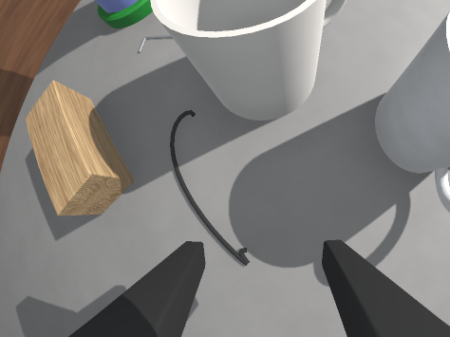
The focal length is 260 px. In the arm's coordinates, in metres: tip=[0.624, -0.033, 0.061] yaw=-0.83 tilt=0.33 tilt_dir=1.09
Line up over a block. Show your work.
Block: at (75, 153)
Where the gripper would land: (277, 229)
Gap right in the picture ≈ -0.141 m
Gap up in the picture ≈ 0.053 m
Picture right, in the arm's axes = (cos(yaw), sin(yaw)) = (cos(-0.83), sin(-0.83)) = (0.675, -0.738)
Picture up, in the arm's axes = (-sin(yaw), cos(yaw)) = (0.738, 0.675)
Move = gap right × picture right + gap up × picture up = -0.141 × (0.675, -0.738) + 0.053 × (0.738, 0.675) = (-0.056, 0.140) m
Goal = tip + move = (0.624, -0.033) + (-0.056, 0.140) = (0.568, 0.107) m
Length of the move = √((-0.056)² + 0.140²) = 0.151 m
Lined up before moving (within 0.02 m)? 0.151 ≥ 0.02, so no
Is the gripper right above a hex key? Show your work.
Hex key: at (149, 37)
Where the gripper would land: (277, 229)
Gap right in the picture ≈ -0.123 m
Gap up in the picture ≈ 0.182 m
Picture right, in the arm's axes = (cos(yaw), sin(yaw)) = (cos(-0.83), sin(-0.83)) = (0.675, -0.738)
Picture up, in the arm's axes = (-sin(yaw), cos(yaw)) = (0.738, 0.675)
Move = gap right × picture right + gap up × picture up = -0.123 × (0.675, -0.738) + 0.182 × (0.738, 0.675) = (0.051, 0.214) m
Goal = tip + move = (0.624, -0.033) + (0.051, 0.214) = (0.675, 0.181) m
Length of the move = √(0.051² + 0.214²) = 0.220 m
Lined up (within 0.02 m)? 0.220 ≥ 0.02, so no
